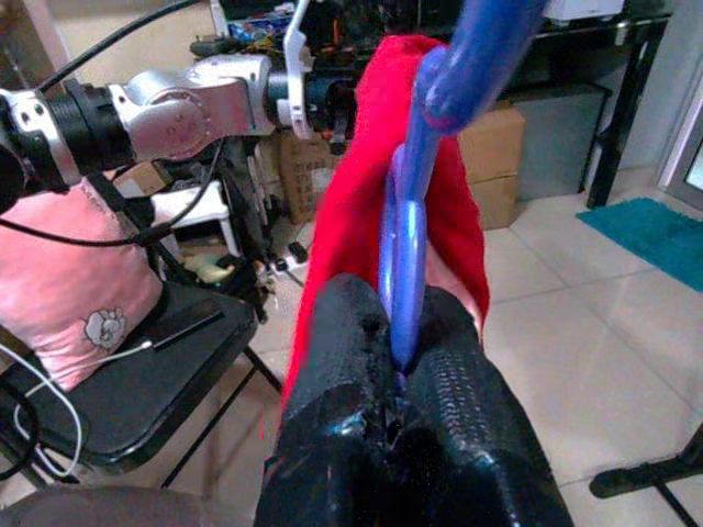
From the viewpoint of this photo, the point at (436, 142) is 6.2 centimeters away.
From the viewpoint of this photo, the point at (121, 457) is 63.7 centimeters away.
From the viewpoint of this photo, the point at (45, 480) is 79.0 centimeters away.
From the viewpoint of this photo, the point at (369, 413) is 5.7 centimeters away.
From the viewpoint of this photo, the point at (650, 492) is 84.8 centimeters away.
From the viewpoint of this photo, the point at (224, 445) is 100.7 centimeters away.
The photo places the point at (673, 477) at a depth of 85.7 centimeters.
